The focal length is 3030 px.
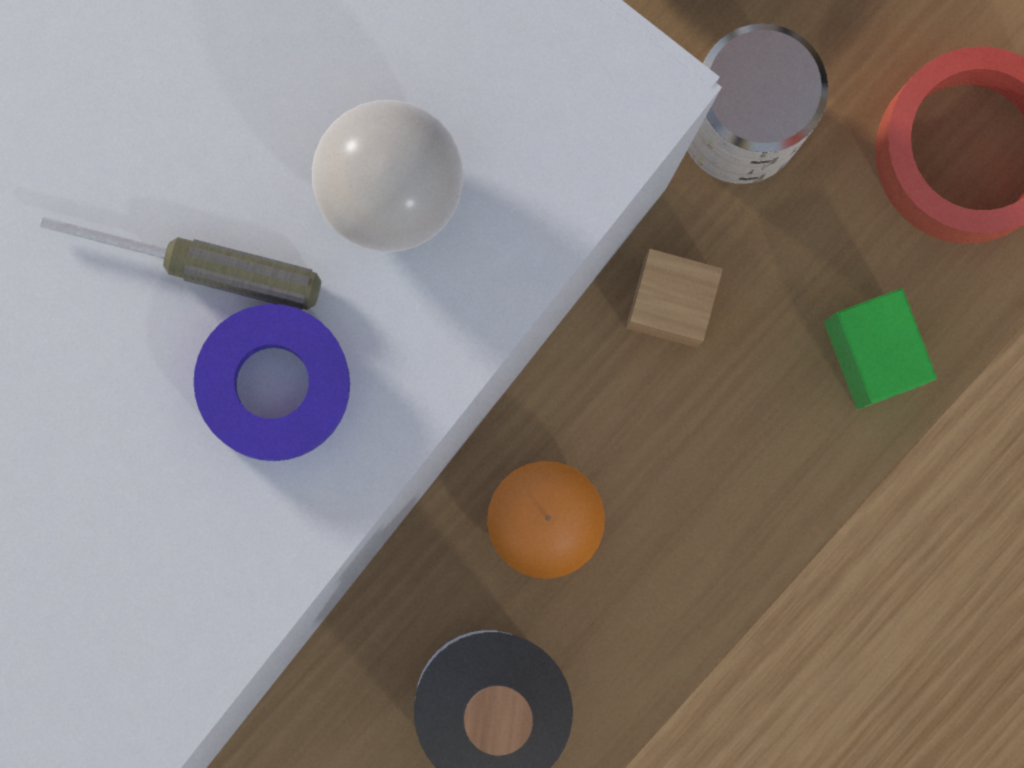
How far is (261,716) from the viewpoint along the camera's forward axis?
5.325 feet

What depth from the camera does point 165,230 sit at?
131.9cm

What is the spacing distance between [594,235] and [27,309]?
0.249m

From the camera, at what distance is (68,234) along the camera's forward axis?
1317mm

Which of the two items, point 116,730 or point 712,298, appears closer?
point 116,730

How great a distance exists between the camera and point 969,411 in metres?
2.521

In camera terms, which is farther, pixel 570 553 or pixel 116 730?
pixel 570 553

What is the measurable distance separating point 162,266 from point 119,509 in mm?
107

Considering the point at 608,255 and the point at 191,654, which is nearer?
the point at 191,654

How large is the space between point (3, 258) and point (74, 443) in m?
0.087

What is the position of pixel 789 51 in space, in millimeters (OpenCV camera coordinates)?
(141, -169, 1534)

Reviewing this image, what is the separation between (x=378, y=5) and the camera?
1328 millimetres

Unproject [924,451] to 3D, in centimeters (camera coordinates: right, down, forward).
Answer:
(34.3, 5.6, 251.8)

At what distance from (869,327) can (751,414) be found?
0.295 ft

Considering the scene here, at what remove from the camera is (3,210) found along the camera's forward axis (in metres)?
1.317

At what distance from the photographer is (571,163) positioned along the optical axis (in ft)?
4.349

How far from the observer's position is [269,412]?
1314 mm
